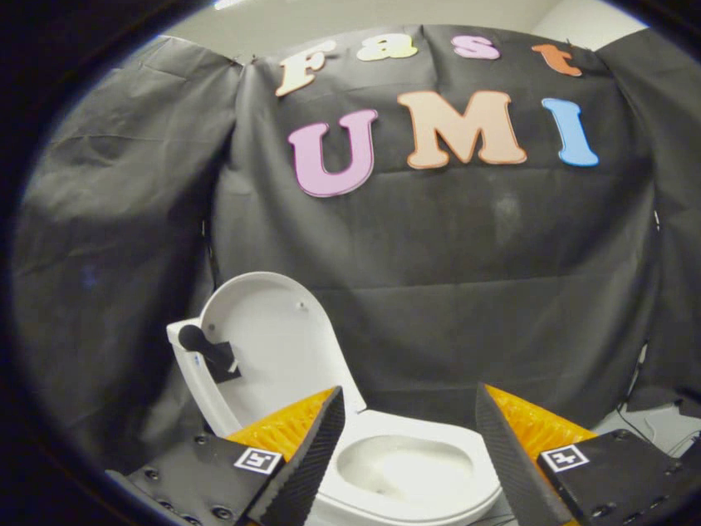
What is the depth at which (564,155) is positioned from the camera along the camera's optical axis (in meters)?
0.55

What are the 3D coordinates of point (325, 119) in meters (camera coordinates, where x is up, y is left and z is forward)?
(0.535, 0.111, 0.776)

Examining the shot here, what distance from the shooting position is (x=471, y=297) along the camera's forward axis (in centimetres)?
67.6

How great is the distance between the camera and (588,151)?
515mm

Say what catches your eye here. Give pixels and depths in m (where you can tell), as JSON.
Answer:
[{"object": "small white glossy toilet", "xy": [410, 500]}, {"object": "white rounded plastic toilet lid", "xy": [270, 351], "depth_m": 0.501}, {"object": "black lever-like fitting", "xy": [207, 350], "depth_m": 0.389}]

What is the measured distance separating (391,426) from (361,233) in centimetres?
57.1

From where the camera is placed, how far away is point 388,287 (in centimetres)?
74.7

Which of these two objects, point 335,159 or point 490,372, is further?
point 335,159

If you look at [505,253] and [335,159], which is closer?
[505,253]

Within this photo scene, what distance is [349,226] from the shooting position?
0.78 metres

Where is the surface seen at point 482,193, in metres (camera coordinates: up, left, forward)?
(0.223, -0.338, 0.644)

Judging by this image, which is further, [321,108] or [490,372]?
[321,108]

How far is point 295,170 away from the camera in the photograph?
840 mm

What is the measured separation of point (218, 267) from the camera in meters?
0.89

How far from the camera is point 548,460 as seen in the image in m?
0.04

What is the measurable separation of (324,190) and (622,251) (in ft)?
3.14

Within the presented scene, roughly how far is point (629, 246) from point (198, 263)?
56.10 inches

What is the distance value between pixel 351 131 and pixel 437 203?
14.43 inches
